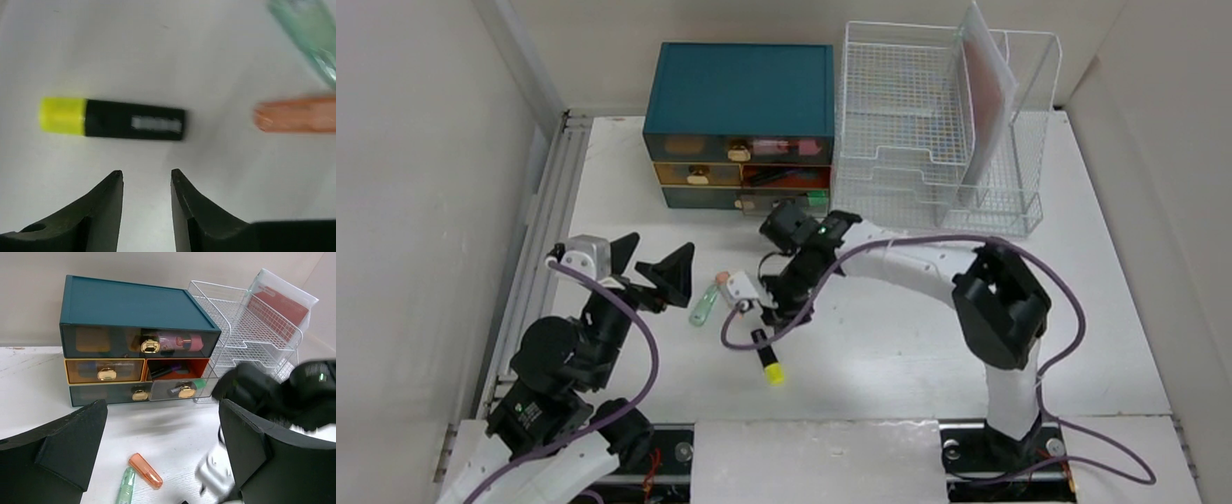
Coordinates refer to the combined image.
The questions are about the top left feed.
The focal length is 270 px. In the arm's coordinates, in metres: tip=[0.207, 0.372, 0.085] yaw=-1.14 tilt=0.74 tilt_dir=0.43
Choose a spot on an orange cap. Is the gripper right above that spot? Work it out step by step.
Orange cap: pixel (316, 114)
Spot straight below the gripper: (149, 156)
Error right in the image: about 0.116 m
Error up in the image: about 0.032 m
Image right, in the arm's axes = (cos(yaw), sin(yaw)) = (cos(-1.14), sin(-1.14)) = (0.418, -0.909)
Image up, in the arm's axes = (-sin(yaw), cos(yaw)) = (0.909, 0.418)
Move = error right * image right + error up * image up = 0.116 * (0.418, -0.909) + 0.032 * (0.909, 0.418) = (0.078, -0.092) m
Goal = tip + move = (0.207, 0.372) + (0.078, -0.092) = (0.285, 0.280) m
Length of the move = sqrt(0.078^2 + (-0.092)^2) = 0.121 m
Lined up (within 0.02 m)? 0.121 >= 0.02, so no
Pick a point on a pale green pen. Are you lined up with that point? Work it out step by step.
Pale green pen: pixel (316, 33)
Spot straight below the gripper: (149, 156)
Error right in the image: about 0.111 m
Error up in the image: about 0.086 m
Image right, in the arm's axes = (cos(yaw), sin(yaw)) = (cos(-1.14), sin(-1.14)) = (0.418, -0.909)
Image up, in the arm's axes = (-sin(yaw), cos(yaw)) = (0.909, 0.418)
Move = error right * image right + error up * image up = 0.111 * (0.418, -0.909) + 0.086 * (0.909, 0.418) = (0.125, -0.065) m
Goal = tip + move = (0.207, 0.372) + (0.125, -0.065) = (0.332, 0.307) m
Length of the move = sqrt(0.125^2 + (-0.065)^2) = 0.141 m
Lined up (within 0.02 m)? 0.141 >= 0.02, so no
